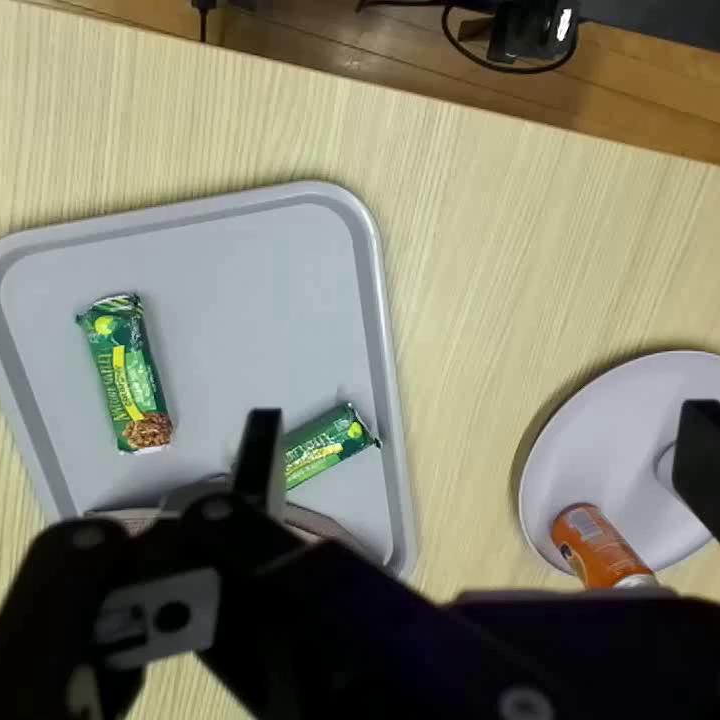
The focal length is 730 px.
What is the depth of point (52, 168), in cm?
50.6
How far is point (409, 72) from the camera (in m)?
1.281
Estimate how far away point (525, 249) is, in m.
0.603
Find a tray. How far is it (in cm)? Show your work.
Pixel: (250, 266)
Edges: (9, 422), (394, 373)
Size in pixels = sqrt((394 - 9)^2 + (422 - 373)^2) = 388 px
Actual size: about 30.4 cm
Depth = focal length * actual size / size in pixels = 730 * 30.4 / 388 = 57.2 cm
